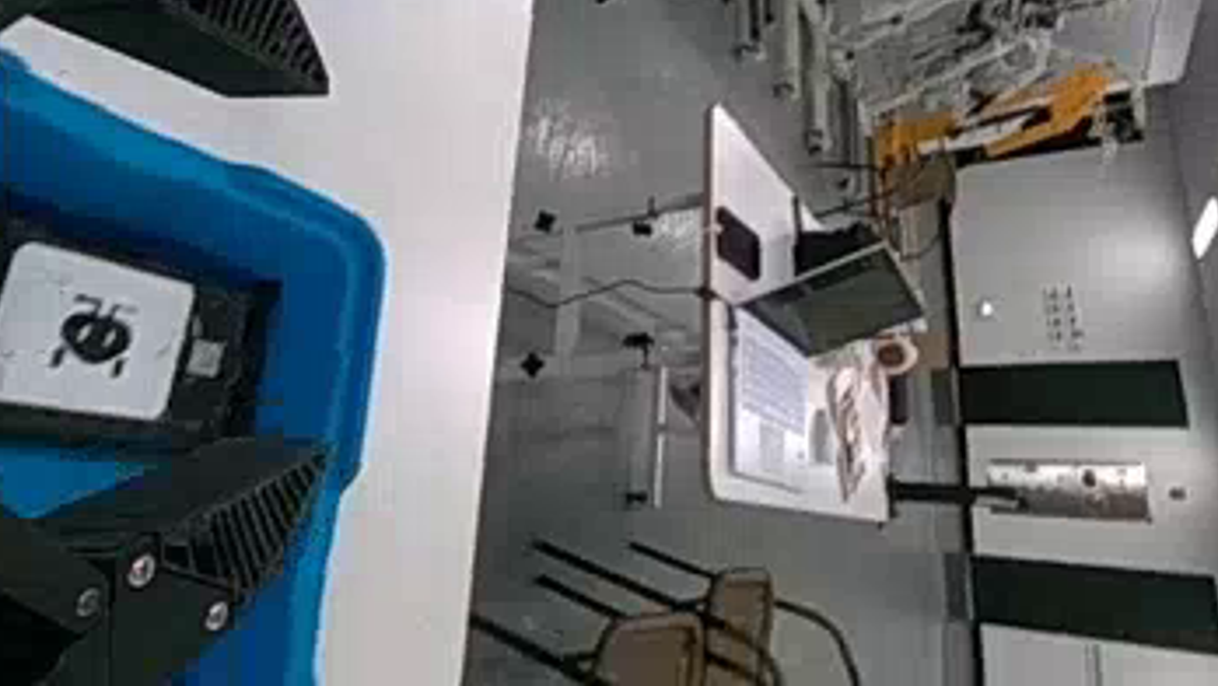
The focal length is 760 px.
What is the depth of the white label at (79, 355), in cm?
27.9
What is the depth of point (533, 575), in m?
1.792
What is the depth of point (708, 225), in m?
1.111
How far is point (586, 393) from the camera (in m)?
2.078
